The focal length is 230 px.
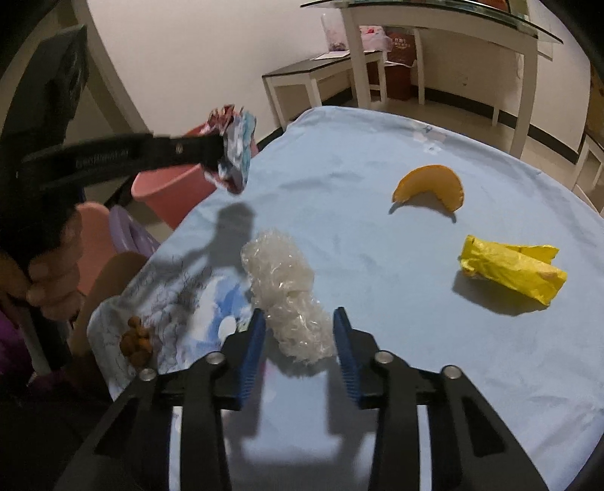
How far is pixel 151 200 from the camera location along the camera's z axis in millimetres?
262

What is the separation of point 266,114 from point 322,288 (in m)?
1.236

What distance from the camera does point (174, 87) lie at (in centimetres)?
66.0

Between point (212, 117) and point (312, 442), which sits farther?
point (212, 117)

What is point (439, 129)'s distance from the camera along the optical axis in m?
0.219

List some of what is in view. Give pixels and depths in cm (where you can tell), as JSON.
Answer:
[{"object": "orange peel", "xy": [430, 185], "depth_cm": 17.4}, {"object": "light blue cloth", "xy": [378, 132], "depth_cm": 25.3}, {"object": "yellow wrapper", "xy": [513, 268]}, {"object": "crumpled clear plastic wad", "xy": [287, 287]}, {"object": "pink bin", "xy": [170, 196], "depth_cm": 25.5}]

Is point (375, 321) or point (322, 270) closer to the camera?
point (375, 321)

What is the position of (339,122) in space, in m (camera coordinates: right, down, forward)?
(0.054, -0.186, 0.283)

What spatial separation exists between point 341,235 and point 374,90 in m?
1.924

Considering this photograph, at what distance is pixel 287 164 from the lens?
0.256 meters

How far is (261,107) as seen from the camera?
104.1cm

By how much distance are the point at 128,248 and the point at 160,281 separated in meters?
0.361

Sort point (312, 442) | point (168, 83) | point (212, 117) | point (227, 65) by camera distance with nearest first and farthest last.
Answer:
point (312, 442) → point (212, 117) → point (168, 83) → point (227, 65)

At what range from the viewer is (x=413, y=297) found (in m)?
0.140

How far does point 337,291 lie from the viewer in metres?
0.157

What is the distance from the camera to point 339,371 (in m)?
0.125

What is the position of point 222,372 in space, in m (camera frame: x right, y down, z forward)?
(-0.028, 0.041, 0.071)

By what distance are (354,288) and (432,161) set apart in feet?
0.560
